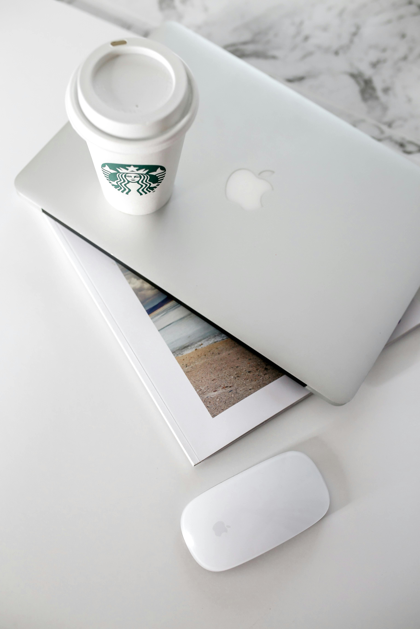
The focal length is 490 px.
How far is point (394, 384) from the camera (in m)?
0.432
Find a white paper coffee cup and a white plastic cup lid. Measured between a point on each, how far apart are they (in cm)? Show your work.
White paper coffee cup: pixel (133, 119), depth ≈ 27.7 cm
White plastic cup lid: pixel (133, 89), depth ≈ 28.5 cm
Gap across the image ≈ 2.1 cm
Depth gap = 28.5 - 27.7 = 0.8 cm
Total distance = √(gap across the image² + depth gap²) = √(2.1² + 0.8²) = 2.2 cm
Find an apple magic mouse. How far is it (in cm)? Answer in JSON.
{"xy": [254, 511], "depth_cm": 37.4}
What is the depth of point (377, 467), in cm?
40.8
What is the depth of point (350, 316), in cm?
39.4
